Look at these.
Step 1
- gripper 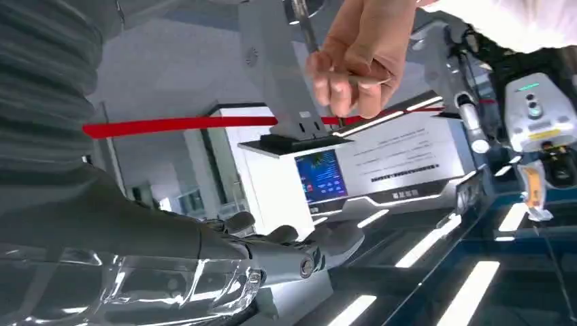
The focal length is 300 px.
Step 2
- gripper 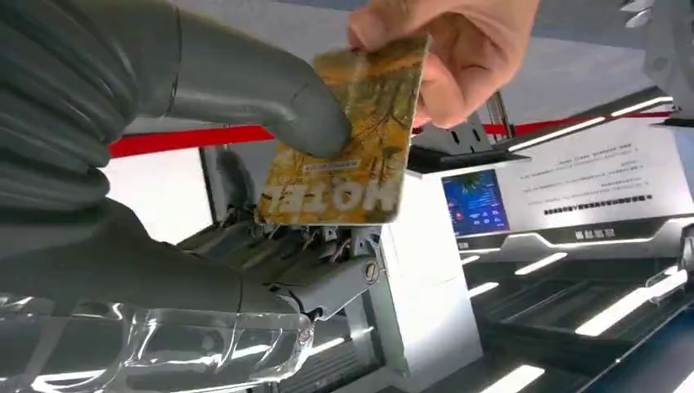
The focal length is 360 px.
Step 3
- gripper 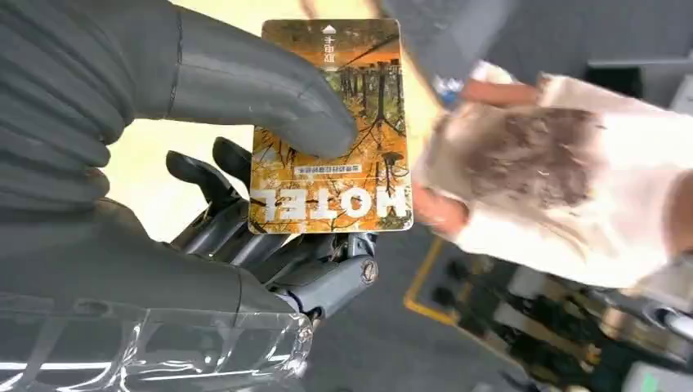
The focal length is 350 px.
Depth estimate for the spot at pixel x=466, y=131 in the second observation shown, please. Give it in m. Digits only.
1.29
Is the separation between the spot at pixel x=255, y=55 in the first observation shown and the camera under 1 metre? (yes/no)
No.
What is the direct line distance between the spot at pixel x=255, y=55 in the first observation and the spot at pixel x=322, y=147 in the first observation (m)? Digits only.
0.60
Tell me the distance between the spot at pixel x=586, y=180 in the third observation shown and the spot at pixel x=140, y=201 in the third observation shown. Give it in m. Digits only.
0.74
